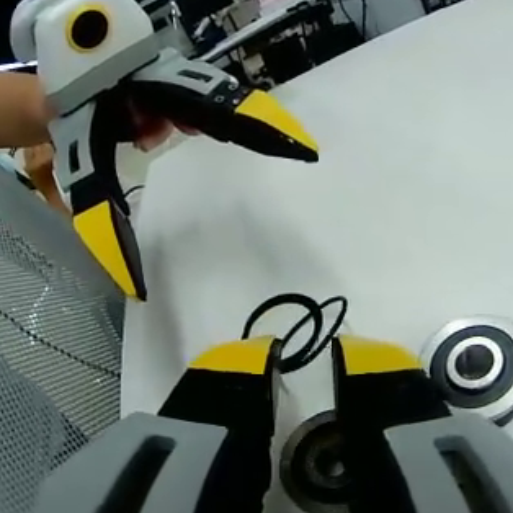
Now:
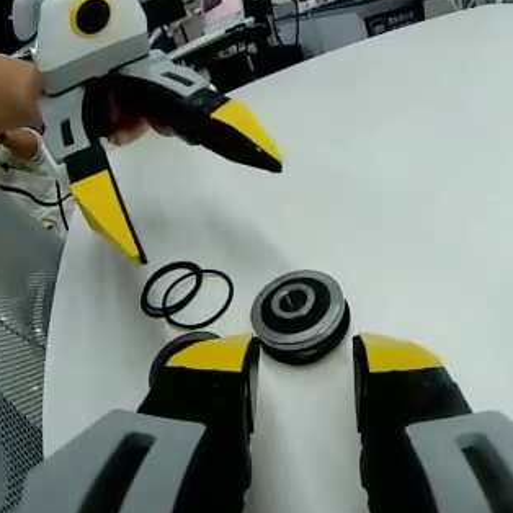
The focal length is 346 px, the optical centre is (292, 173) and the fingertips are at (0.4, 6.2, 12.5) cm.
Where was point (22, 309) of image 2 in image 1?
[83, 336]
